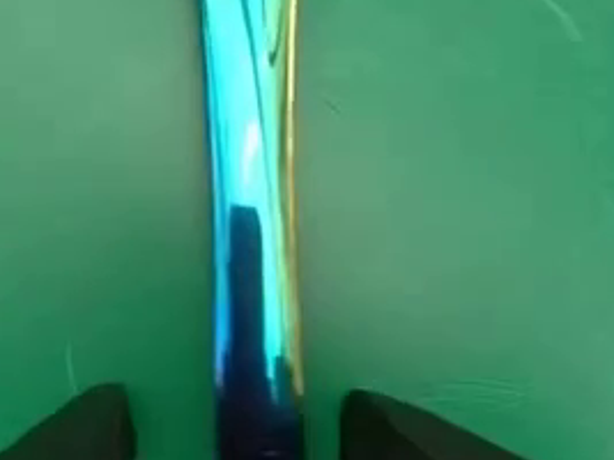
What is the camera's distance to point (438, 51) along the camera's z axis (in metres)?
0.100

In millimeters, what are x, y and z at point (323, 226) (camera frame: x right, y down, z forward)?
(2, 0, 95)

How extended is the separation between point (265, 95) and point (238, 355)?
1.26 inches

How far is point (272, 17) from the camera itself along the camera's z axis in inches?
3.70

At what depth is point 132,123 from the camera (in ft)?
0.297

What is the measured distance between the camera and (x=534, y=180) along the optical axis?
0.102 meters

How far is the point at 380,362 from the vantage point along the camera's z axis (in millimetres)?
96

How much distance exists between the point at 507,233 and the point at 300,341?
0.030m

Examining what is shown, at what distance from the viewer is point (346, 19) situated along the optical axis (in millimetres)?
97

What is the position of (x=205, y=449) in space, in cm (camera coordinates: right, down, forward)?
(-1.3, 2.7, 9.0)

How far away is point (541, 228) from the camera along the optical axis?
0.102 m

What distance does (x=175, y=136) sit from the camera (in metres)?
0.092

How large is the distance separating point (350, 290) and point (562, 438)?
3.4 centimetres

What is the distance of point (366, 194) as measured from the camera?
97 millimetres

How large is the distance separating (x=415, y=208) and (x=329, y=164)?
12 mm

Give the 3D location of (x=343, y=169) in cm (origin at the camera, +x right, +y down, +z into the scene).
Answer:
(0.4, -0.7, 9.6)

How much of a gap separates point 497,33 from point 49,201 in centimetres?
6.0

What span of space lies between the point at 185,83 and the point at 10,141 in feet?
0.074
